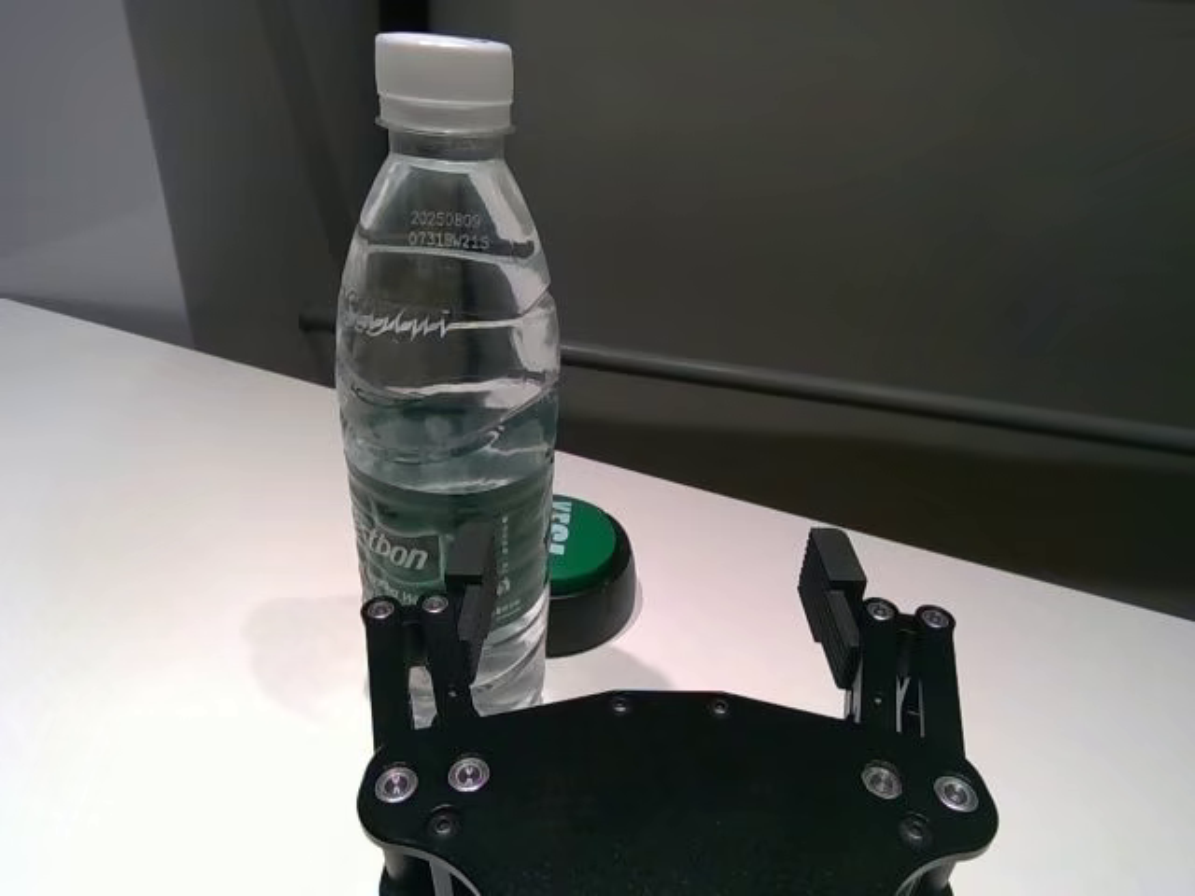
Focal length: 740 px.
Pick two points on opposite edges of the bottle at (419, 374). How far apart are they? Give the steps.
True span ~ 5.4 cm
Edge pixels: (337, 374), (557, 374)
Apparent span = 557 - 337 = 220 px
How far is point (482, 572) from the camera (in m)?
0.16
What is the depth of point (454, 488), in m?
0.18
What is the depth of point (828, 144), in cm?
72.5
